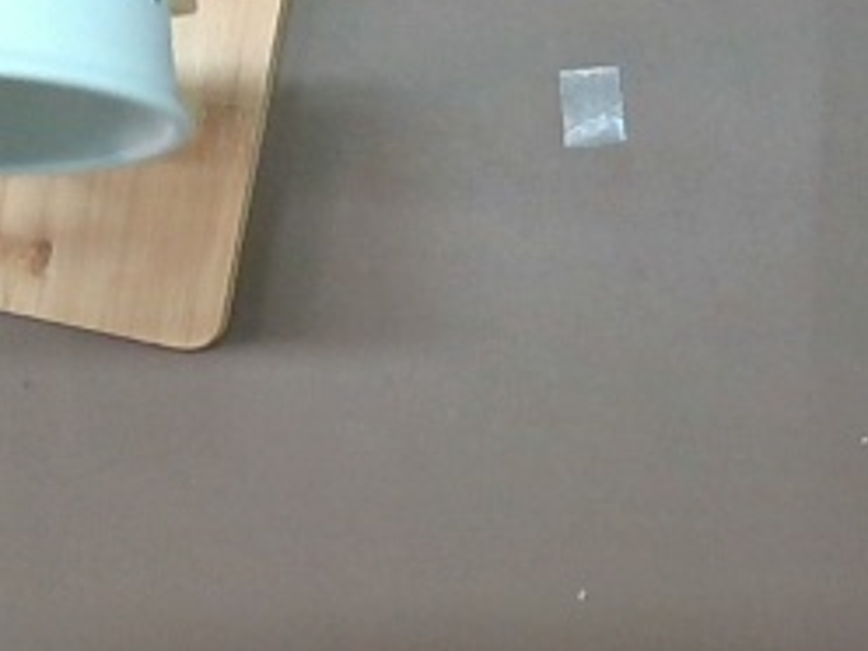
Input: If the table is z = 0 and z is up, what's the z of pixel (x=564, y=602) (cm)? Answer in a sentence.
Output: Its height is 0.0 cm.
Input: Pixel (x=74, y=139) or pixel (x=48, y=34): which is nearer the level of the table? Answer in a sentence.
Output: It's pixel (x=74, y=139).
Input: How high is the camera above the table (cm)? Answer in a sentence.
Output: It's 55.7 cm up.
